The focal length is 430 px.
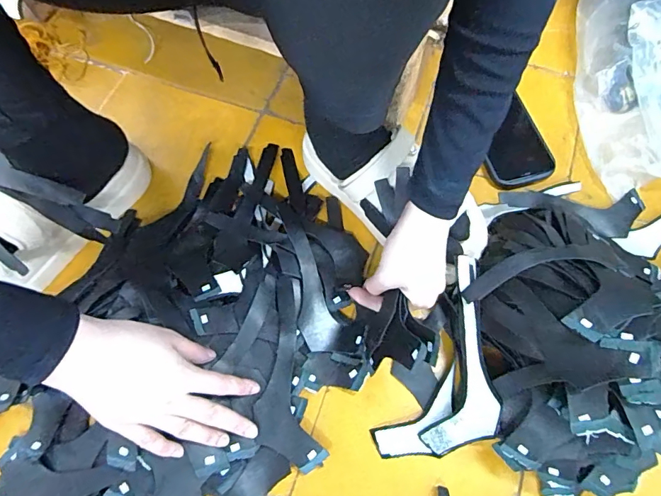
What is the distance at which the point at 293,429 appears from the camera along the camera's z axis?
414 millimetres

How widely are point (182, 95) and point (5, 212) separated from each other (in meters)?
0.25

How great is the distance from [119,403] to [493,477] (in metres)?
0.34

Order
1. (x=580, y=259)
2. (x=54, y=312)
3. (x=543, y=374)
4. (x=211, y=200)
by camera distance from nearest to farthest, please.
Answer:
1. (x=54, y=312)
2. (x=543, y=374)
3. (x=580, y=259)
4. (x=211, y=200)

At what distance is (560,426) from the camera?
350mm

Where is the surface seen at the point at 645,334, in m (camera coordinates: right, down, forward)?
(0.242, 0.066, 0.315)

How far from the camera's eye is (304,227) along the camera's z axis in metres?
0.49

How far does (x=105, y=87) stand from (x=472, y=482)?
655 millimetres

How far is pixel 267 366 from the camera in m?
0.44

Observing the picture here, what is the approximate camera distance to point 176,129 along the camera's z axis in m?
0.56

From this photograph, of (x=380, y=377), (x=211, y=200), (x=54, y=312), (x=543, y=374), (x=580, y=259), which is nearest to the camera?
(x=54, y=312)

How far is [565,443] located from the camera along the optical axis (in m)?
0.35

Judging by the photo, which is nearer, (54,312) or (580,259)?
(54,312)

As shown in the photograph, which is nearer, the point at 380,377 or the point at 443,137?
the point at 443,137

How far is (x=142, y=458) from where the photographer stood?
398 millimetres

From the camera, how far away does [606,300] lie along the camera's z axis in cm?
34.5

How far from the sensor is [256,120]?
56.4cm

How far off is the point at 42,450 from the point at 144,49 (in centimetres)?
54.5

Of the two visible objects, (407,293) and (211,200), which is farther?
(211,200)

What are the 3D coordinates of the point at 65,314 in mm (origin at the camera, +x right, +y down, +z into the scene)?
(-187, 47, 320)

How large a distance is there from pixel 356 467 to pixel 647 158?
0.48 m

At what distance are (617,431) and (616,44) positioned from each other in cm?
47.7

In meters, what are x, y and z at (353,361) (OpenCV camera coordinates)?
(0.024, 0.114, 0.436)
